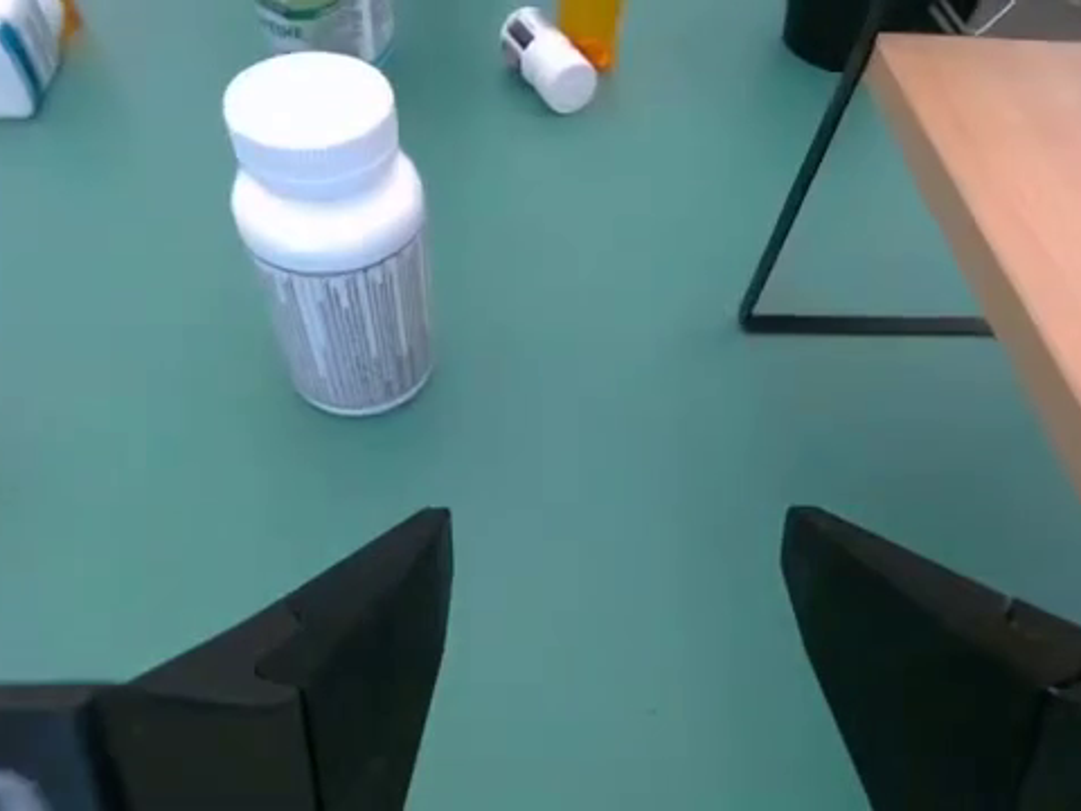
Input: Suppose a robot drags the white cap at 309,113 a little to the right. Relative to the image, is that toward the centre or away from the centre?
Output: toward the centre
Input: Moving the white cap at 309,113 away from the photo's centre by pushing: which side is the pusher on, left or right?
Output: right
